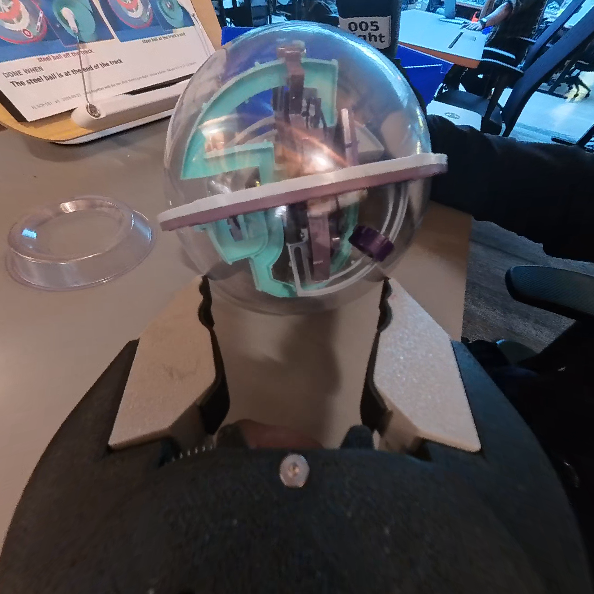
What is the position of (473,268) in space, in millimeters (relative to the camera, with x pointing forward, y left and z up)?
(1415, -1004, 164)

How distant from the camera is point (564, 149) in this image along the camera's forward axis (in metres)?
0.285

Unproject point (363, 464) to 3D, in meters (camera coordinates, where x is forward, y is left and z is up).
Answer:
(0.051, -0.014, -0.034)

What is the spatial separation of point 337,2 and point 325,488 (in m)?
0.285

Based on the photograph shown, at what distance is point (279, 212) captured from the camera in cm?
9.0

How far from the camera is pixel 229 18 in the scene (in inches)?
112.57

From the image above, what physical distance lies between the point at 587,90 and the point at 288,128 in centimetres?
744.1

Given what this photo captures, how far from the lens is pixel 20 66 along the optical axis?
0.761 ft

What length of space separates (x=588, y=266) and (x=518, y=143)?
1.935 metres

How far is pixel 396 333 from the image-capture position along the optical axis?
9.0 centimetres

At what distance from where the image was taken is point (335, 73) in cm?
9.9

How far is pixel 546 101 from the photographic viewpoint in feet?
13.032

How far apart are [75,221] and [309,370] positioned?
25.8cm

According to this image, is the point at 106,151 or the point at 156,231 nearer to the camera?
the point at 156,231

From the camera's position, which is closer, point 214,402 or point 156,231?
point 214,402

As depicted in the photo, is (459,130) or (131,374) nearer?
(131,374)

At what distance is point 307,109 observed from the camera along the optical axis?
9.6 centimetres
